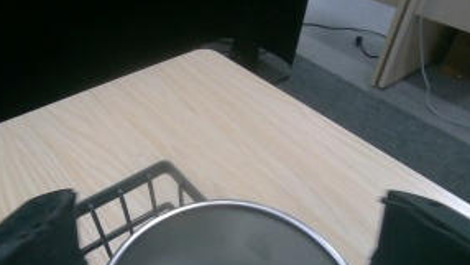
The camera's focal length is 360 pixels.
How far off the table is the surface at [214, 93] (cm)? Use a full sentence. The surface at [214, 93] is 0.0 cm above the table.
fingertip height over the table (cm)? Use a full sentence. To bring its tips level with the table, the hand must descend 17.1 cm.
